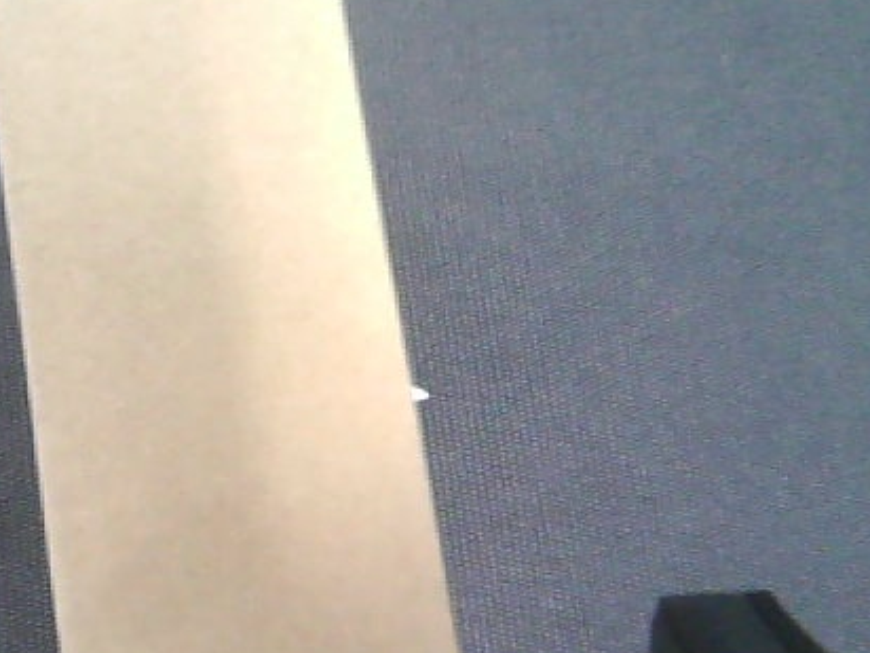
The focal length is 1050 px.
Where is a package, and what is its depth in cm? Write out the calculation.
Location: (210, 326)
Edges: (34, 435), (409, 388)
Size in the image = √((409 − 34)² + (435 − 388)²) = 378 px
Actual size ≈ 5.3 cm
Depth = focal length × actual size / size in the image = 1050 × 5.3 / 378 = 14.7 cm
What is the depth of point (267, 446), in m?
0.148
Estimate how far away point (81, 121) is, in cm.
15.8
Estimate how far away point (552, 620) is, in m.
0.284
